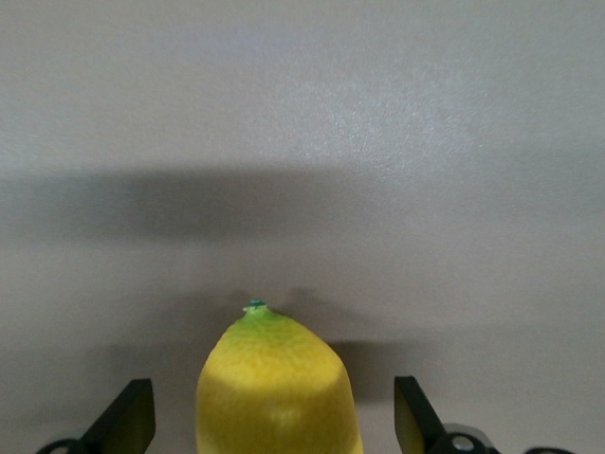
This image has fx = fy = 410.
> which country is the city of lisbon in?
lisbon is in portugal.
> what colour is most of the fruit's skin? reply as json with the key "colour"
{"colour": "yellow"}
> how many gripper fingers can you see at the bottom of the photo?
there are two gripper fingers in view.
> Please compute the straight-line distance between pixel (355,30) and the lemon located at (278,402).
About 14.1 cm.
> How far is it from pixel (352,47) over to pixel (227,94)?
About 5.3 cm.
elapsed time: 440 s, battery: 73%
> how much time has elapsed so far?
440 seconds
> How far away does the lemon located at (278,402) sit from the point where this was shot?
About 12.9 cm.
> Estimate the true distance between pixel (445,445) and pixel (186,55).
About 16.1 cm.
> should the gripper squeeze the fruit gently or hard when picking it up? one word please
gently
